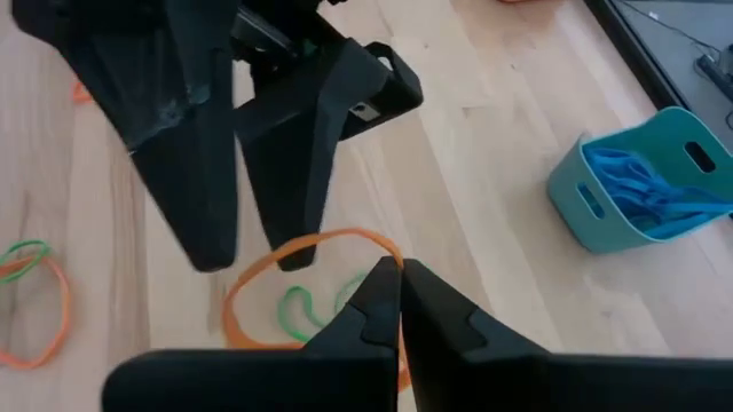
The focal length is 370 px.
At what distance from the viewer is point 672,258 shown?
340mm

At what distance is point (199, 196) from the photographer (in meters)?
0.08

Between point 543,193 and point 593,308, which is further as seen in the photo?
point 543,193

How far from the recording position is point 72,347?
21.8 cm

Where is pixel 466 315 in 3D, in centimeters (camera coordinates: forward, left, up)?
(7.0, -1.8, -2.1)

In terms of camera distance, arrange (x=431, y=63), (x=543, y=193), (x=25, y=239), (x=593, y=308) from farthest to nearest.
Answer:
1. (x=431, y=63)
2. (x=543, y=193)
3. (x=593, y=308)
4. (x=25, y=239)

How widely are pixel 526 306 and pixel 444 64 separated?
9.89 inches

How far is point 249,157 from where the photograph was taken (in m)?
0.13

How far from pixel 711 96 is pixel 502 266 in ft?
8.24

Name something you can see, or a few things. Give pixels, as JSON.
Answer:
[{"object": "orange rubber band", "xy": [305, 285]}]

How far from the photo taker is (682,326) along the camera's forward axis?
311mm

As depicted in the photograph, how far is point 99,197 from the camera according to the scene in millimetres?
258

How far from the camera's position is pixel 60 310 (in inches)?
8.83

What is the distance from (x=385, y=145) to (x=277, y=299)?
0.519 feet

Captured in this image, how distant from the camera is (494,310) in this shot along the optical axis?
0.28 meters

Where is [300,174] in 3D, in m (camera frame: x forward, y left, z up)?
(0.116, 0.022, 0.010)

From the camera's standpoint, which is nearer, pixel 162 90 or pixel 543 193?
pixel 162 90

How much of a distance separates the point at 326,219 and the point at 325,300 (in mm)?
62
